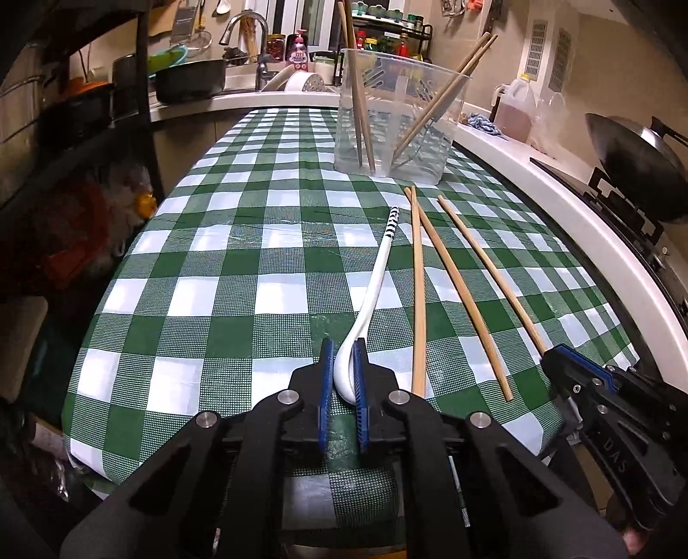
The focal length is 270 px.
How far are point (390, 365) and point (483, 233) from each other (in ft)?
0.608

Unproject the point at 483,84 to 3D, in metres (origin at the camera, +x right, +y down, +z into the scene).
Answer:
(0.505, -0.708, 0.661)

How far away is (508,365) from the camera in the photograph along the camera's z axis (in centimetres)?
13.5

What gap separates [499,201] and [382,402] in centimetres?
35.1

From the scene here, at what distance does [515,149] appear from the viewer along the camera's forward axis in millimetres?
451

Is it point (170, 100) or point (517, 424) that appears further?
point (170, 100)

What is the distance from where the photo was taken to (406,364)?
132mm

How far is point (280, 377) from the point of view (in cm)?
11.9

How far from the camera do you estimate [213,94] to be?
20.99 inches

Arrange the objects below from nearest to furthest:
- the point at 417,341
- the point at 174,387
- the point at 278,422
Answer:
the point at 278,422
the point at 174,387
the point at 417,341

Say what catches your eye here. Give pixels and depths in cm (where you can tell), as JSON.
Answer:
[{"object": "wok", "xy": [637, 159]}, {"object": "clear plastic container", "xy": [398, 116]}, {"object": "green checked tablecloth", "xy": [241, 258], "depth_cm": 17.5}, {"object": "white spoon", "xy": [373, 293], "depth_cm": 16.2}]

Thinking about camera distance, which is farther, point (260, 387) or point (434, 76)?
point (434, 76)

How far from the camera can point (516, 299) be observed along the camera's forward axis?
175 mm

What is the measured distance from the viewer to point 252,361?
0.403 feet

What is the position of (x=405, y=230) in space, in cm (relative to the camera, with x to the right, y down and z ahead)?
(5.2, -4.2, 21.9)

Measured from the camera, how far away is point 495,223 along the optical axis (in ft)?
0.858

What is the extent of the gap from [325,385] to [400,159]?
0.933 ft

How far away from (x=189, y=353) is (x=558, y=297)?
0.291 metres
